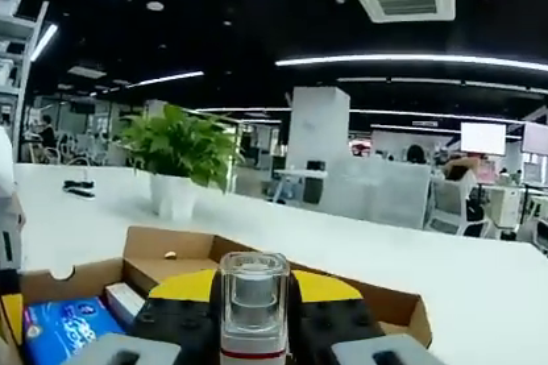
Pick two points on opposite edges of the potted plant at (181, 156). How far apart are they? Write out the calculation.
Physical size ≈ 25.9 cm
Edges: (149, 172), (229, 134)
Size in the image = √((229 - 149)² + (172 - 134)²) = 89 px
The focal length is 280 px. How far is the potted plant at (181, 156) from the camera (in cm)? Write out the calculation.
Distance from the camera = focal length × physical size / size in the image = 280 × 25.9 / 89 = 81.5 cm
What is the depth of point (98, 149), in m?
4.910
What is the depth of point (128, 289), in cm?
24.4
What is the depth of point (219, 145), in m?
0.802
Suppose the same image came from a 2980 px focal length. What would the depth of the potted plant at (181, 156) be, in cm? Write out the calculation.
Distance from the camera = focal length × physical size / size in the image = 2980 × 25.9 / 89 = 867.2 cm
